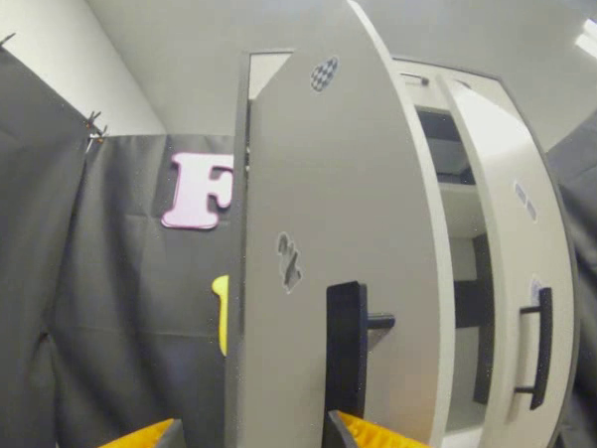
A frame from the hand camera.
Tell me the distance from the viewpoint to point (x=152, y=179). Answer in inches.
39.9 inches
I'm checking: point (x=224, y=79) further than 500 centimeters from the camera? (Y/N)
N
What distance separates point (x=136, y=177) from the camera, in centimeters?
100.3 centimeters
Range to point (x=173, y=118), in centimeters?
270.4 centimeters
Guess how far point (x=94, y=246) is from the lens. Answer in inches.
33.7 inches
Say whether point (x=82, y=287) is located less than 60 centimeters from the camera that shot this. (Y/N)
N
